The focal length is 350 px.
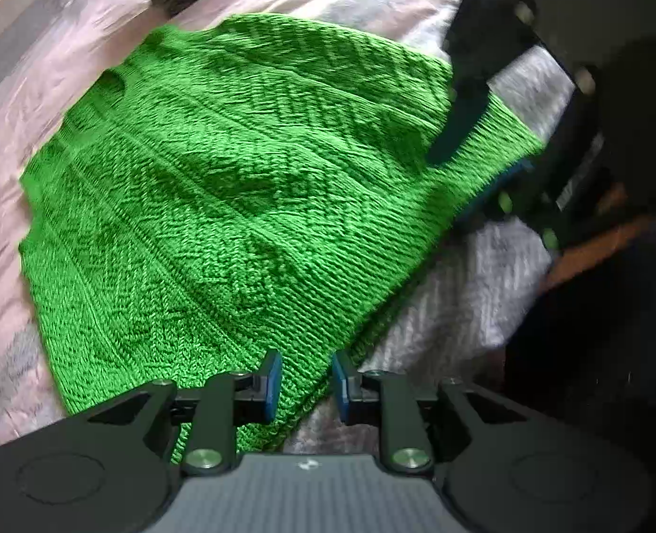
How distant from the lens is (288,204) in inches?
9.00

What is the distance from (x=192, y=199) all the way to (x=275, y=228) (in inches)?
3.43

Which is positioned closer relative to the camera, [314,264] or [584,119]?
[584,119]

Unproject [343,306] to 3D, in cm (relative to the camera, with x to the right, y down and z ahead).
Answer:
(0.8, 2.0, 18.3)

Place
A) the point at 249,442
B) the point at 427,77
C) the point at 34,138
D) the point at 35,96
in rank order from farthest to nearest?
the point at 35,96 > the point at 34,138 > the point at 427,77 > the point at 249,442

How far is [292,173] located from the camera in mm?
232

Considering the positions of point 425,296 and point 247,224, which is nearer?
point 425,296

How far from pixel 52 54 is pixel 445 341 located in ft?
3.285

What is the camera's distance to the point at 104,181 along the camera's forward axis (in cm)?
31.0

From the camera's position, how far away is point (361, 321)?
17.7 centimetres

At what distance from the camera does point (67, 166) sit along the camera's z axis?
333 millimetres

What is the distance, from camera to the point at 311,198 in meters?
0.225

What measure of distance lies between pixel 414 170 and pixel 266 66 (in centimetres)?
19.9

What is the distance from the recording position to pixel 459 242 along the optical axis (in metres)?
0.188

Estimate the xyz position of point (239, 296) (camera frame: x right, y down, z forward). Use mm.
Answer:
(-51, 17, 203)

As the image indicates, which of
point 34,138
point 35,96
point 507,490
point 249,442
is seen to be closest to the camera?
point 507,490

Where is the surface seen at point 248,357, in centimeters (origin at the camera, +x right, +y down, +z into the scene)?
(-4.3, 5.0, 18.9)

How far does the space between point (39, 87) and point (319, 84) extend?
2.276ft

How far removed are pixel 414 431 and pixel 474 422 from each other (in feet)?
0.047

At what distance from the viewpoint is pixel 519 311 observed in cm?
17.9

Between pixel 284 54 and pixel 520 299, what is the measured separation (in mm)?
295

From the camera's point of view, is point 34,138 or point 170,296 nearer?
point 170,296

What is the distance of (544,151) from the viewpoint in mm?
104
